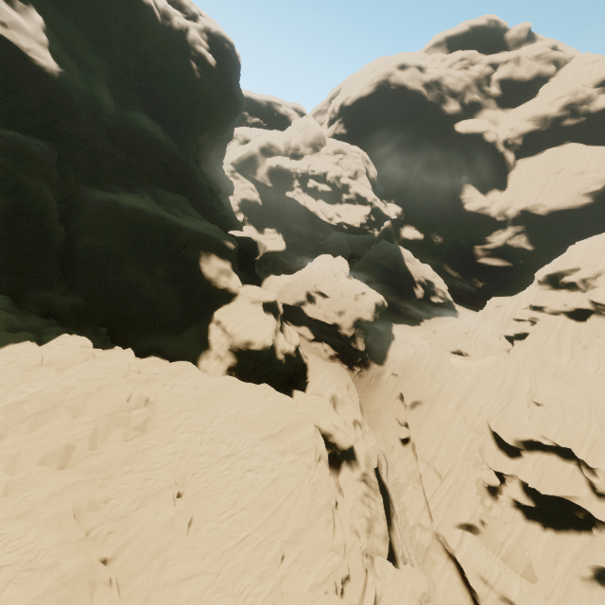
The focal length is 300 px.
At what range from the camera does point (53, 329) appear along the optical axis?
18.5 metres

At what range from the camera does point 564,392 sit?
94.0 feet

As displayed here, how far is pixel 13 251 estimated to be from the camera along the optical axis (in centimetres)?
2019

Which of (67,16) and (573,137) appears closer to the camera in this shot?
(67,16)

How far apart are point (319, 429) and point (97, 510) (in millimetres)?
16110

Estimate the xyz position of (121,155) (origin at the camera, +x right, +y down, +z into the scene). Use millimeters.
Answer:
(-17813, -14464, 29766)

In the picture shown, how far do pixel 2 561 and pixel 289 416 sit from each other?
583 inches

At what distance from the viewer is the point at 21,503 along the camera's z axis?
11023 millimetres

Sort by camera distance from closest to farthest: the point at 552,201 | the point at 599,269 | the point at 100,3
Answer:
the point at 100,3, the point at 599,269, the point at 552,201

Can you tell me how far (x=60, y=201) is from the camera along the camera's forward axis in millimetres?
25281

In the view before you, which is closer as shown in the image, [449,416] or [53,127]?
[53,127]

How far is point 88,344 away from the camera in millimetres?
18172

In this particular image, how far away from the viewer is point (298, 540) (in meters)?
14.4

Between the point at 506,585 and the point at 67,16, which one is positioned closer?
the point at 506,585

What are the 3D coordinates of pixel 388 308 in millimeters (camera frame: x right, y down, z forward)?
(17335, 1231, 60625)

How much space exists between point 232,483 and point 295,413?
810cm

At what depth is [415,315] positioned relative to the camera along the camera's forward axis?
5941cm

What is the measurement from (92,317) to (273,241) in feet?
140

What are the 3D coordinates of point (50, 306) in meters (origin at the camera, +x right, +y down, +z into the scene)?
(-17.63, 0.30, 21.17)

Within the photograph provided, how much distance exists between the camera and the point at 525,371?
1391 inches

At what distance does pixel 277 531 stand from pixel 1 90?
32.3 metres

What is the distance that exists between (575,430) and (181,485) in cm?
3039

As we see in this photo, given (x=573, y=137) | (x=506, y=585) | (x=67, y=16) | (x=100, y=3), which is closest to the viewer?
(x=506, y=585)
